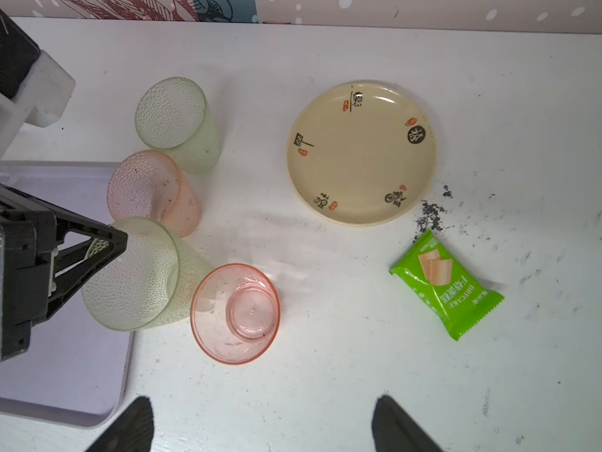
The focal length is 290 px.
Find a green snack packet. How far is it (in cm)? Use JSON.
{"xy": [427, 267], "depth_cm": 26.9}
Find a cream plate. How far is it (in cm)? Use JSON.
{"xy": [361, 139], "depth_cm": 31.9}
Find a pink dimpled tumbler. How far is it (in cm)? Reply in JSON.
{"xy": [149, 188], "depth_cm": 28.4}
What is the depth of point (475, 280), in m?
0.26
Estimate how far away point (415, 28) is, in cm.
35.3
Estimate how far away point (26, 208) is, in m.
0.14
